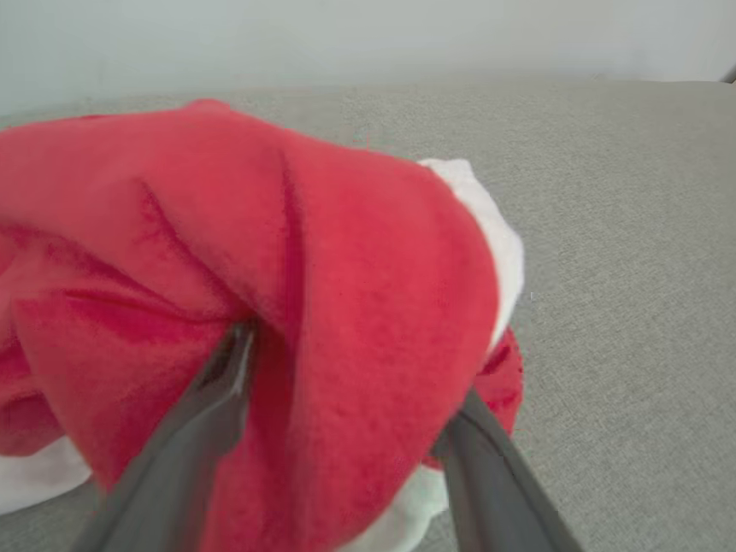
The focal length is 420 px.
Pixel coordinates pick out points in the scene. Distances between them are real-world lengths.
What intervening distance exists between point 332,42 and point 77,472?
0.41 meters

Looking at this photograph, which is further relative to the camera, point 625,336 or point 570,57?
point 570,57

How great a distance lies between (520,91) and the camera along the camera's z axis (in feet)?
0.99

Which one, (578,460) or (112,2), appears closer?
(578,460)

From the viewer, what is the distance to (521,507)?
0.06m

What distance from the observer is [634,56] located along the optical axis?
1.883ft

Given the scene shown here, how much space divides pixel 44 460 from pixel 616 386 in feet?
0.68

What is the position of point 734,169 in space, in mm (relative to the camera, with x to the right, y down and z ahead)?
(258, -75, 305)

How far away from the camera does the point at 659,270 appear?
8.50 inches

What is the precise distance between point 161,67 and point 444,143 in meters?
0.27

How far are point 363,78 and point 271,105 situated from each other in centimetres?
24.6

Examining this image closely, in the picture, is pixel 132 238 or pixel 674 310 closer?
pixel 132 238

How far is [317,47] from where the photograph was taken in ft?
1.32

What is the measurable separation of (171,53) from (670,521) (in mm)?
438

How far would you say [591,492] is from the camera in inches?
5.69

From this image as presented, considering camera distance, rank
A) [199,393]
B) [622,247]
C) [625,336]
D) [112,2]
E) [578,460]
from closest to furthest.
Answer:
[199,393], [578,460], [625,336], [622,247], [112,2]

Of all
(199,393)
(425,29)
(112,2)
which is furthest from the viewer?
(425,29)

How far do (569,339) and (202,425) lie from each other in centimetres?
15.5

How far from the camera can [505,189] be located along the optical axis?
0.22 metres

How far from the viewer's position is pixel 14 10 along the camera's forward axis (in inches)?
10.68

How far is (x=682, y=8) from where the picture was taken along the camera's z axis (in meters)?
0.54

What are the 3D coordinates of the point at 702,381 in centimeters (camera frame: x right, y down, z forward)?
(14.7, 4.6, 18.5)

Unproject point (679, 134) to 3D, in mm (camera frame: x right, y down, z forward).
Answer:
(223, -102, 314)
